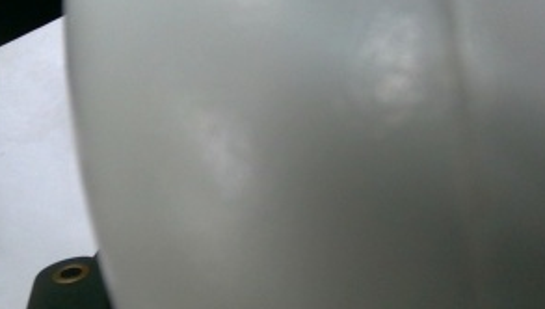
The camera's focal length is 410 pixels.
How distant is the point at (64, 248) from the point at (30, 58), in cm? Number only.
25.6
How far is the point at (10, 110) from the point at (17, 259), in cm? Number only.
17.2
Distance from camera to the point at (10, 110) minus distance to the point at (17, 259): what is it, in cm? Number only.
9.9
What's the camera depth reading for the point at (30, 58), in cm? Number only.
44.2
